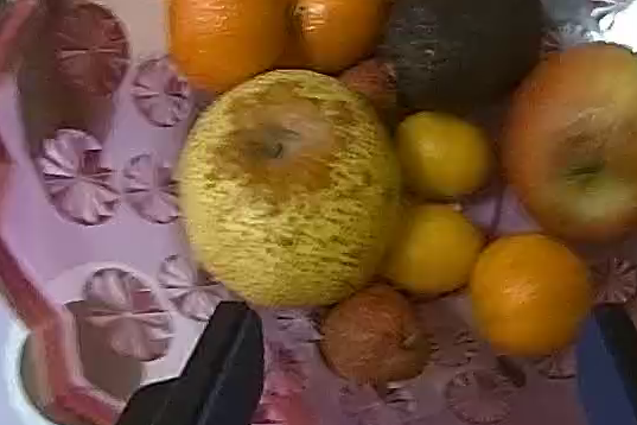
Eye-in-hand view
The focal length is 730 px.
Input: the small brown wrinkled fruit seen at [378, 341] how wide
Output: ~0.030 metres
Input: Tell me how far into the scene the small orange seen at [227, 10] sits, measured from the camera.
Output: ~0.215 metres
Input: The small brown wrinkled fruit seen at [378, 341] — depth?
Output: ~0.207 metres
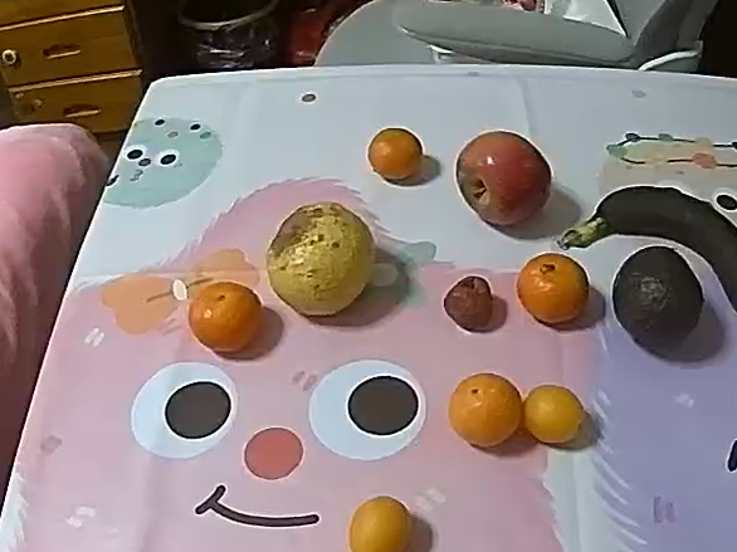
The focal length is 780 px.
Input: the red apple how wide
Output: ~0.066 metres
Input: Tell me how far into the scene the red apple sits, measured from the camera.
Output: ~0.500 metres
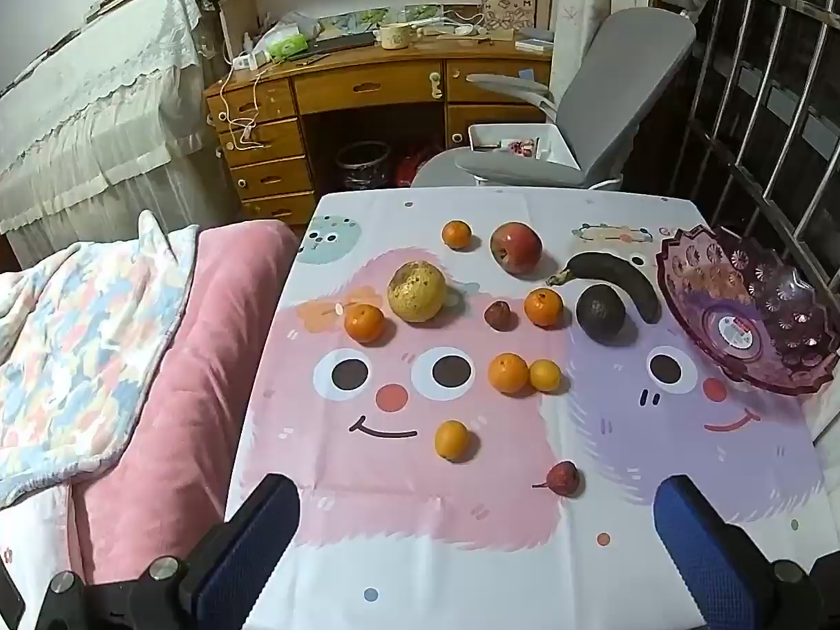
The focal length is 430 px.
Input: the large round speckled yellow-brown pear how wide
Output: ~0.065 metres
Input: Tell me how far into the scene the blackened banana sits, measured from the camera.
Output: ~0.532 metres
